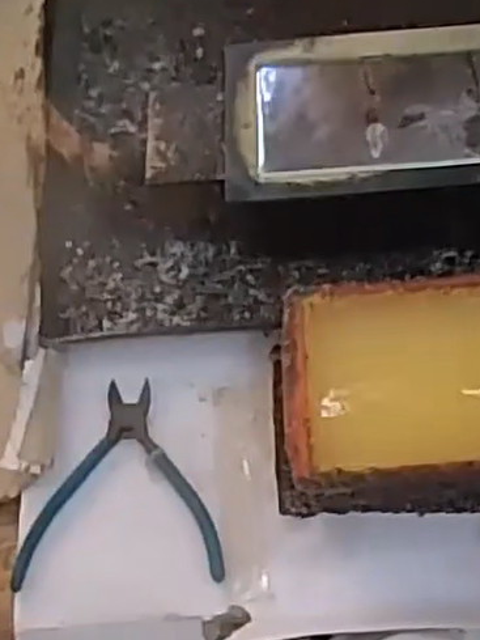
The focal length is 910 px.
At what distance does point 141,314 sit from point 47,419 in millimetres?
99

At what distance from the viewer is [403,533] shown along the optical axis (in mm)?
558

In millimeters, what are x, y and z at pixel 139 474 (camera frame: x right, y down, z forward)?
(-64, 101, 598)

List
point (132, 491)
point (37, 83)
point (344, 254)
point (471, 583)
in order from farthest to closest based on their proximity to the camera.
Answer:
1. point (37, 83)
2. point (344, 254)
3. point (132, 491)
4. point (471, 583)

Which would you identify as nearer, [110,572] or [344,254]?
[110,572]

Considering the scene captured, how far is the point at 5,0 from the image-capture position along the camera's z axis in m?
0.800

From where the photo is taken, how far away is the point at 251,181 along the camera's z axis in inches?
23.48

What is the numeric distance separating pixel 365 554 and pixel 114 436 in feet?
0.600

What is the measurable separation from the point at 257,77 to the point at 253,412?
0.767 ft

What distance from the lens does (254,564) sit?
21.75 inches

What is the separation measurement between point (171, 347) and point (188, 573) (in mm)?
160

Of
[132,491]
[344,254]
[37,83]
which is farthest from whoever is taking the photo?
[37,83]

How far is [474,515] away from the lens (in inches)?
21.82

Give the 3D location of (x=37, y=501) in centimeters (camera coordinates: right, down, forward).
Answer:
(-12.8, 11.7, 60.0)

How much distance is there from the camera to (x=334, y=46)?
0.656m

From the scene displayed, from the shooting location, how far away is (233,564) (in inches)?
21.83

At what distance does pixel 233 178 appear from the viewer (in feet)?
1.975

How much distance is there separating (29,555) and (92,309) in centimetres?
17.9

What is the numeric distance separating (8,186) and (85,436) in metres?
0.233

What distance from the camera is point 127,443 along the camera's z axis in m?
0.609

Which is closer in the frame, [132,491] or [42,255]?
[132,491]

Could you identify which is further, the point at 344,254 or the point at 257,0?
the point at 257,0

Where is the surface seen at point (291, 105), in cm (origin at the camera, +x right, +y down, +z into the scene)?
(3.6, -14.7, 62.8)
